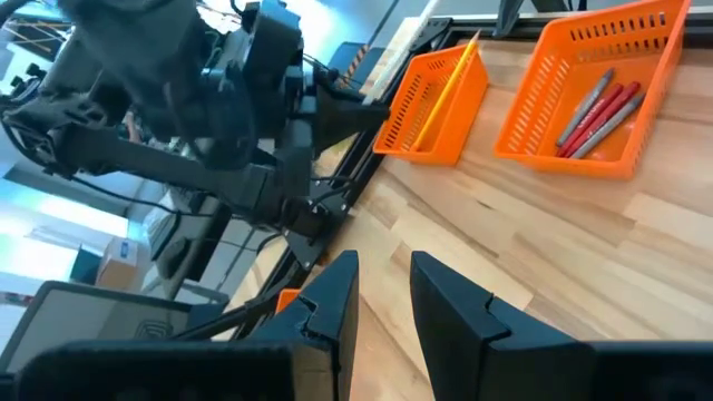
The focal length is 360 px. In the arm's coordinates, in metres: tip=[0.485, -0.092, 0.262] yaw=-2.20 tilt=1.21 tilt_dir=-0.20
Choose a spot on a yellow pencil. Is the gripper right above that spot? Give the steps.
Yellow pencil: pixel (474, 40)
Where the gripper would land: (647, 385)
Offset right in the picture ~ -0.002 m
Offset up in the picture ~ 0.356 m
Picture right, in the arm's axes = (cos(yaw), sin(yaw)) = (cos(-2.20), sin(-2.20)) = (-0.589, -0.808)
Picture up, in the arm's axes = (-sin(yaw), cos(yaw)) = (0.808, -0.589)
Move = offset right * picture right + offset up * picture up = -0.002 * (-0.589, -0.808) + 0.356 * (0.808, -0.589) = (0.289, -0.208) m
Target = tip + move = (0.485, -0.092) + (0.289, -0.208) = (0.774, -0.300) m
Distance to move = sqrt(0.289**2 + (-0.208)**2) = 0.356 m
Lined up (within 0.02 m)? 0.356 >= 0.02, so no
